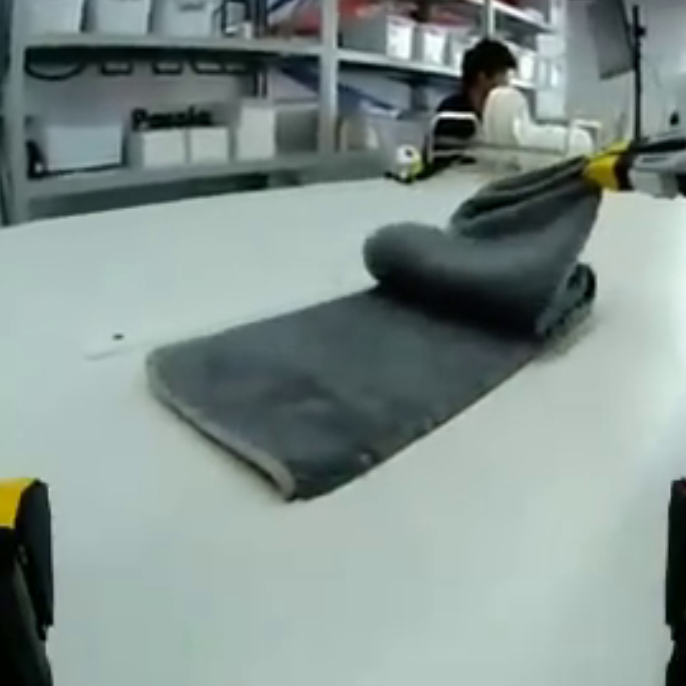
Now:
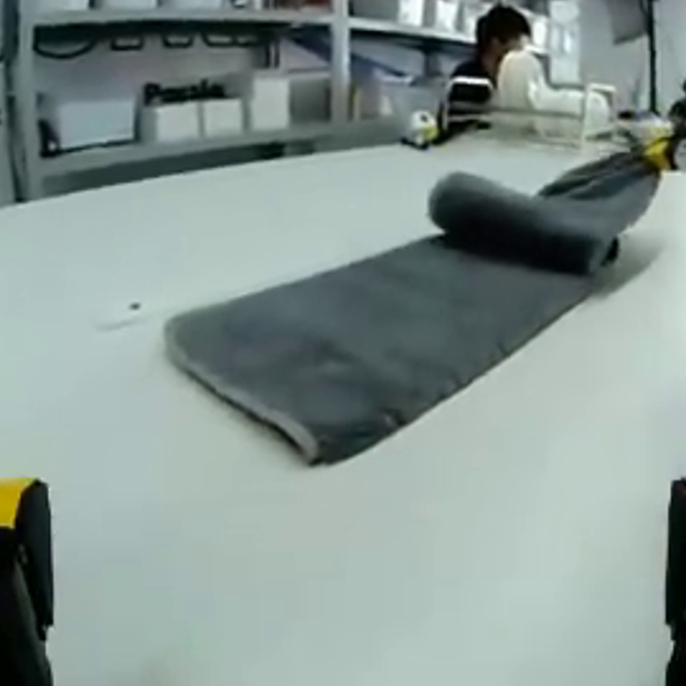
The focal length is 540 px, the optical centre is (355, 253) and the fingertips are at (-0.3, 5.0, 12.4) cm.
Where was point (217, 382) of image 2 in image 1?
[197, 416]
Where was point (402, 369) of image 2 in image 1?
[380, 407]
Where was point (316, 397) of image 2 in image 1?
[293, 435]
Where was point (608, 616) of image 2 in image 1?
[597, 639]
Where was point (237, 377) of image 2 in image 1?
[217, 412]
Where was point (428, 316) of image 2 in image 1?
[406, 354]
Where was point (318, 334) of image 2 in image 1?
[298, 369]
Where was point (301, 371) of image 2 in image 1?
[280, 408]
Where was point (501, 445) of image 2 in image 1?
[478, 482]
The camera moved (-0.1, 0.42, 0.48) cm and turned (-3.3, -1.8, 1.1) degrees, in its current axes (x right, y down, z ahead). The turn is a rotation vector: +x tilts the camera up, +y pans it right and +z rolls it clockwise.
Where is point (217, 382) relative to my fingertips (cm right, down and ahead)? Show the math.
Same point in image 1: (197, 416)
Lens distortion: too large to triangulate
Estimated depth ~ 27.3 cm
Right of the camera ~ -7.3 cm
Down from the camera ~ 6.8 cm
From the fingertips = (right, down, depth) - fingertips = (-7.3, 6.8, 27.3) - (-0.3, 5.0, 12.4) = (-7.0, 1.8, 14.9) cm
Between the fingers? no
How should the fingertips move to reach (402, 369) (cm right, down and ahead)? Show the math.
Same point in image 1: (380, 407)
Lens distortion: small
With the camera's turn undone = (380, 407) rotated by (3.3, 1.8, -1.1) degrees = (399, 373)
Parallax in y = 373 - 369 = 4 px, too small to triangulate
Estimated depth ~ 28.5 cm
Right of the camera = (x - centre x) * depth / focal length = (402 - 355) * 28.5 / 540 = 2.5 cm
Down from the camera = (y - centre y) * depth / focal length = (369 - 253) * 28.5 / 540 = 6.1 cm
From the fingertips = (right, down, depth) - fingertips = (2.5, 6.1, 28.5) - (-0.3, 5.0, 12.4) = (2.8, 1.1, 16.1) cm
Between the fingers? no
